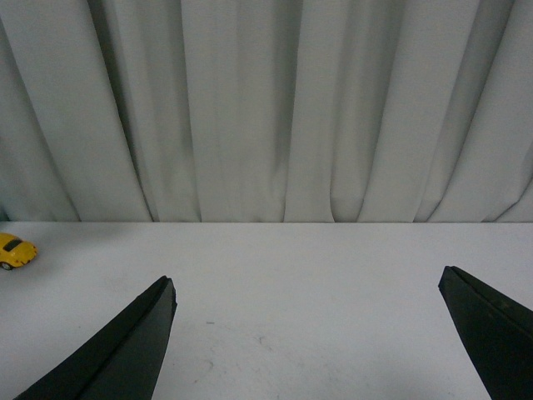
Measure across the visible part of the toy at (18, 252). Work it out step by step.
Physical span ≈ 4.3 cm
Edge pixels: (18, 237), (18, 267)
Span in pixels = 267 - 237 = 30 px
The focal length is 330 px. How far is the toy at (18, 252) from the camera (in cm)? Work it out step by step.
Depth = focal length * physical span / span in pixels = 330 * 4.3 / 30 = 47.3 cm
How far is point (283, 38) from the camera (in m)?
0.406
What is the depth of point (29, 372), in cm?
35.4
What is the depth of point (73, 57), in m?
0.418
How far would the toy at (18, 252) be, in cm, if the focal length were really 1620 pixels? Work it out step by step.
Depth = focal length * physical span / span in pixels = 1620 * 4.3 / 30 = 232.2 cm
